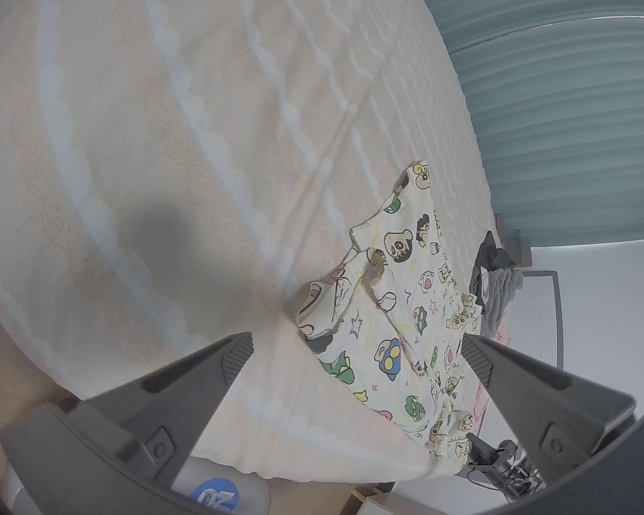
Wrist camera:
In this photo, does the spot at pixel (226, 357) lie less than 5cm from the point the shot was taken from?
No.
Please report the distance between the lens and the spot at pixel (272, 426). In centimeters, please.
15.2
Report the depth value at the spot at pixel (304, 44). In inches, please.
6.5
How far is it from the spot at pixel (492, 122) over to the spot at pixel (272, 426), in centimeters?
167.6
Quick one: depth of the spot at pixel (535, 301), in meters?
1.107
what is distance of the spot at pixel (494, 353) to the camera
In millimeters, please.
63
